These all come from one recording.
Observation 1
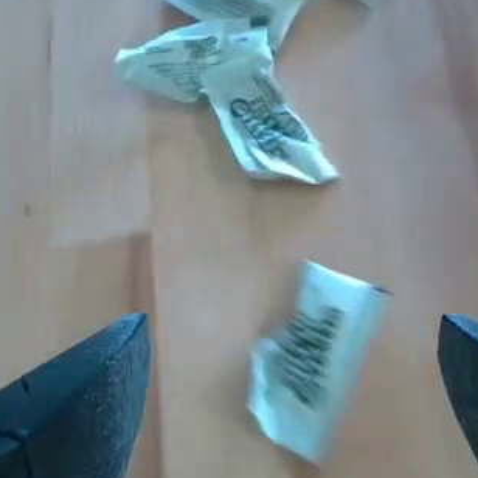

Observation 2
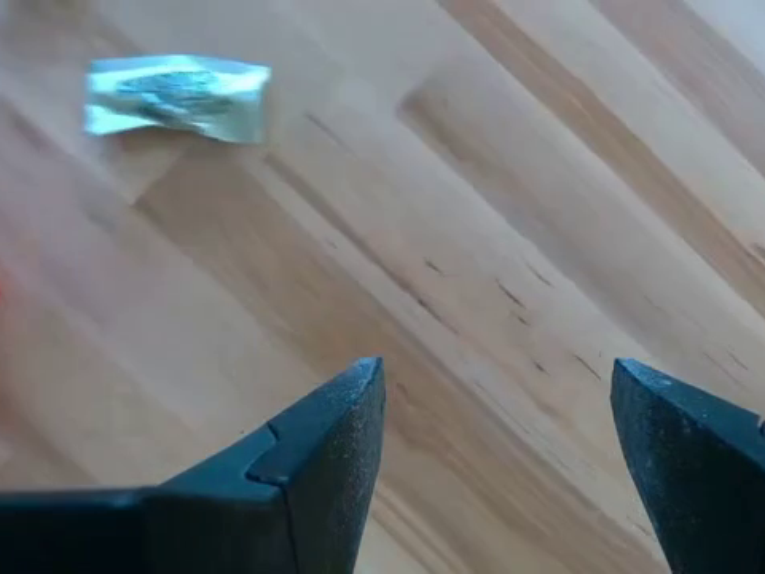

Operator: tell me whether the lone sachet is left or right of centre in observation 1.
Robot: right
